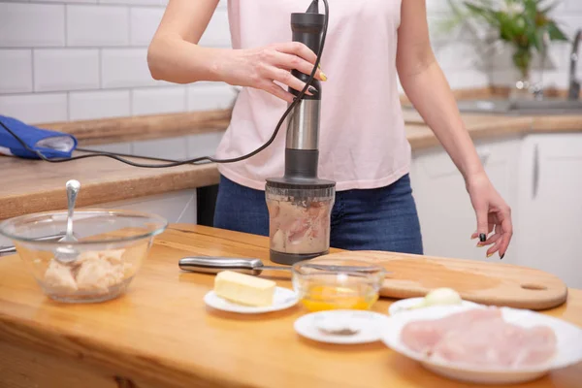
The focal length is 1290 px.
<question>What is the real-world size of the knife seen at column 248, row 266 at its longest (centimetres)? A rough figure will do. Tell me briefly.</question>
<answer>30 cm.</answer>
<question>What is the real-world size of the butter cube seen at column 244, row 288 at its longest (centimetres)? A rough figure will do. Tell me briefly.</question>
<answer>8 cm.</answer>
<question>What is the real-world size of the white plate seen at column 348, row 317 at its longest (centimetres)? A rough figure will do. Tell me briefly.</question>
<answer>12 cm.</answer>
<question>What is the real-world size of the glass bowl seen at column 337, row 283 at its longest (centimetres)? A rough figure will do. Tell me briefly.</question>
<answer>12 cm.</answer>
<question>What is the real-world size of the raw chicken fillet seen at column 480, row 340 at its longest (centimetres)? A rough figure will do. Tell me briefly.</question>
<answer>19 cm.</answer>
